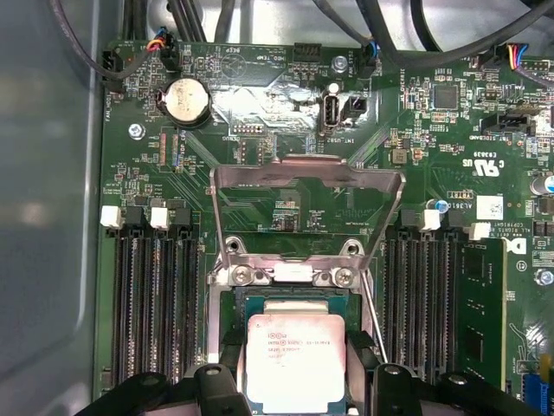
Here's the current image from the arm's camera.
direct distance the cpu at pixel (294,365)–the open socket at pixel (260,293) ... 3.3 cm
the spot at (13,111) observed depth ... 10.7 cm
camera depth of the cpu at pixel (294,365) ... 14.5 cm
